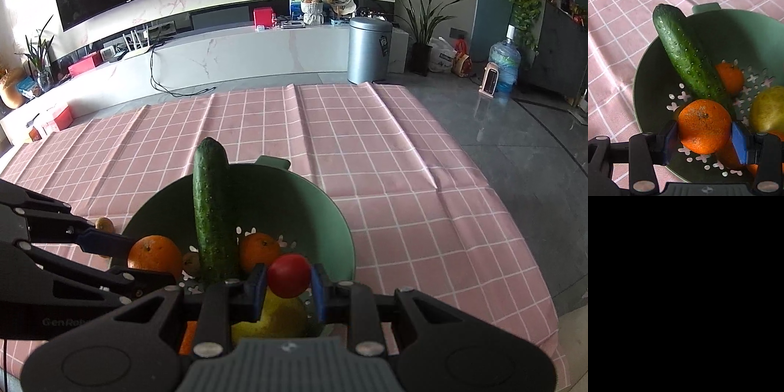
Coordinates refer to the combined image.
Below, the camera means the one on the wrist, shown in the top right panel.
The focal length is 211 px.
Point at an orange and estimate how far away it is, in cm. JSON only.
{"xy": [704, 129], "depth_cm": 14.0}
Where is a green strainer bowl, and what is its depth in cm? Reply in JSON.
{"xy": [776, 33], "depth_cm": 23.9}
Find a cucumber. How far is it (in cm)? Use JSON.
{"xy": [687, 56], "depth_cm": 19.5}
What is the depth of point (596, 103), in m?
0.255
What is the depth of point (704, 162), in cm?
21.9
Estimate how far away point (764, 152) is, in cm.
8.4
